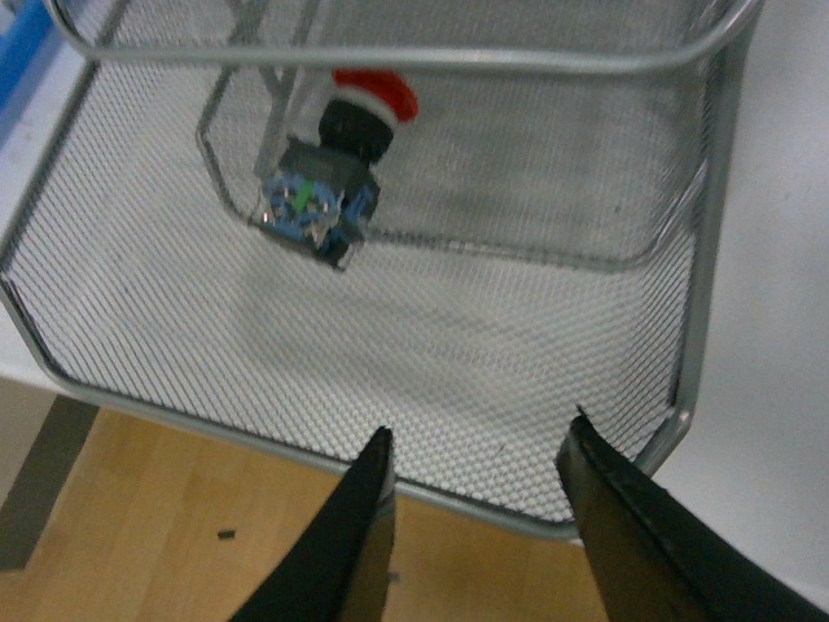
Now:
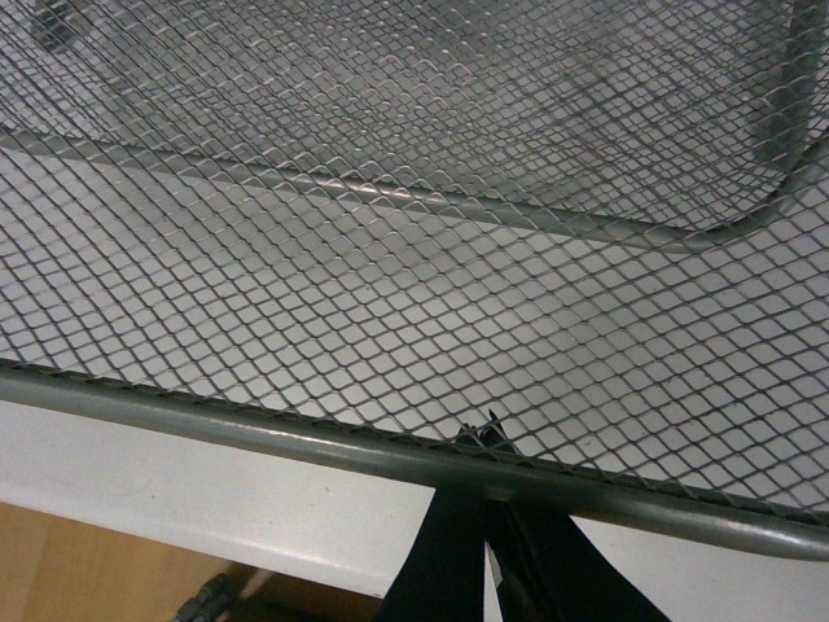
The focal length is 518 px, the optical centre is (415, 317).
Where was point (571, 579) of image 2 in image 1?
on the gripper
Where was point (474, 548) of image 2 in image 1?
on the gripper
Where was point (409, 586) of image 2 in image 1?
on the gripper
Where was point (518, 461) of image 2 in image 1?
on the gripper
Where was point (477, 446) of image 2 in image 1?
on the gripper
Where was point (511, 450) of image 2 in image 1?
on the gripper
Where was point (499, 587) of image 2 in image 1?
on the gripper
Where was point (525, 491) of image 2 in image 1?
on the gripper
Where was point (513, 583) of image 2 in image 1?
on the gripper
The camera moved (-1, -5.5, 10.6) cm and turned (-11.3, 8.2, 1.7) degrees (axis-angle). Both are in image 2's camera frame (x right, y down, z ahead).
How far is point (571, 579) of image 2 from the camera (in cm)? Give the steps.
Same point in image 1: it moves with the camera, so can't triangulate
Depth ≈ 6.2 cm
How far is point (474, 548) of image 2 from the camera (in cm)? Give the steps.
Same point in image 1: it moves with the camera, so can't triangulate
Depth ≈ 6.8 cm
